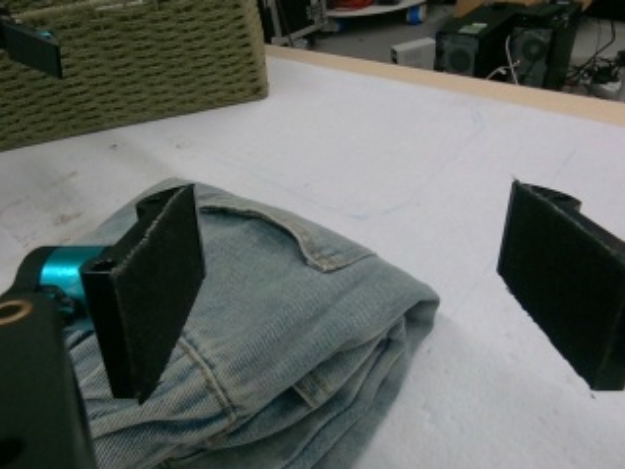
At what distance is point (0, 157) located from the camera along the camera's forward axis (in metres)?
0.452

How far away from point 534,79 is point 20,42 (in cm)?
168.4

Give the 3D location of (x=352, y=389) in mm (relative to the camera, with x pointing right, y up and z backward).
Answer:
(16, -64, -174)

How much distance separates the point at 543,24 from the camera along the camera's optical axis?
1.470m

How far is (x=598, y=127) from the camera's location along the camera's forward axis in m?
0.325

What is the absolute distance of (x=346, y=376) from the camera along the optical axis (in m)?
0.166

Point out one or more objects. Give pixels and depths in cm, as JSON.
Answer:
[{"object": "trousers", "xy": [295, 331], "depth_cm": 15.2}]

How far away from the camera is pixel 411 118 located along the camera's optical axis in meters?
0.380

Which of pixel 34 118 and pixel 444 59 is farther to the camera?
pixel 444 59

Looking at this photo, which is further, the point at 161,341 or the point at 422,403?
the point at 422,403

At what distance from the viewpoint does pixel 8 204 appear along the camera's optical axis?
1.229 feet

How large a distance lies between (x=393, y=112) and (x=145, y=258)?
1.150 ft

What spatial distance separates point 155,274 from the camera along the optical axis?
0.086m

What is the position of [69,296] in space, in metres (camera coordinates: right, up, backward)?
(-0.046, -0.012, -0.080)

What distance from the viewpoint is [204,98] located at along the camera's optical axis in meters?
0.451

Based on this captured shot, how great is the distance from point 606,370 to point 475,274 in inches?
6.42

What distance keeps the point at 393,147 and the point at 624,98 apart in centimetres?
156.4

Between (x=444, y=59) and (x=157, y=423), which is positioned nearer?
(x=157, y=423)
